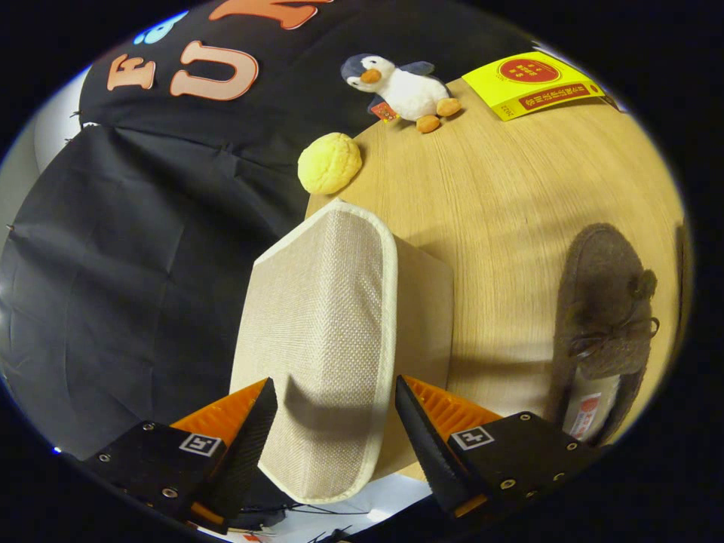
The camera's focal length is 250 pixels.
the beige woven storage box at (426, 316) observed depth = 22.1 centimetres.
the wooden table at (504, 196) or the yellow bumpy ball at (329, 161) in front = The wooden table.
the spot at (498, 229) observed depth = 26.4 centimetres.
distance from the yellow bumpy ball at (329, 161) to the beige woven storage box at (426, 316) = 43.3 centimetres.
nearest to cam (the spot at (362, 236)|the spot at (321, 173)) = The spot at (362, 236).
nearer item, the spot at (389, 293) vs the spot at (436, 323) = The spot at (389, 293).
